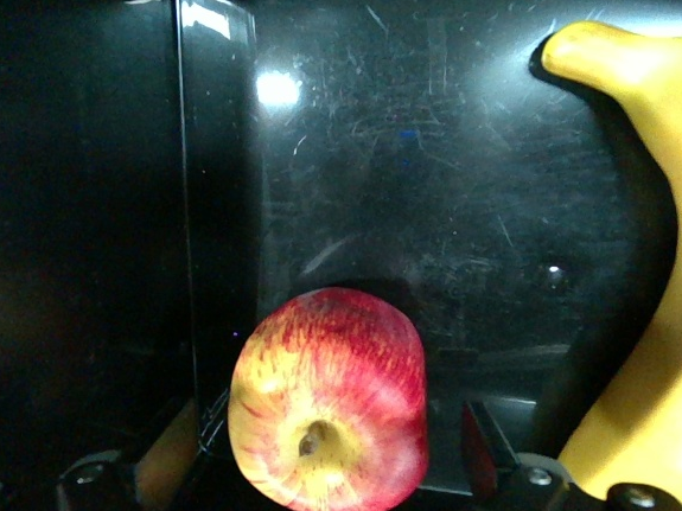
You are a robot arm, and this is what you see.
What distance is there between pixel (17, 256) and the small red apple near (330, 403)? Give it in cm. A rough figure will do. About 9 cm.
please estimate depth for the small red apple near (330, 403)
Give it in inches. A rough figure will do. About 5 in.
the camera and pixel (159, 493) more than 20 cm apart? No.
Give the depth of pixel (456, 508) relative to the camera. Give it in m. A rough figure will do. About 0.20 m.
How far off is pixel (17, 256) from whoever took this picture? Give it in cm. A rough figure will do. About 12 cm.
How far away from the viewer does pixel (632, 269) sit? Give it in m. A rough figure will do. About 0.17 m.
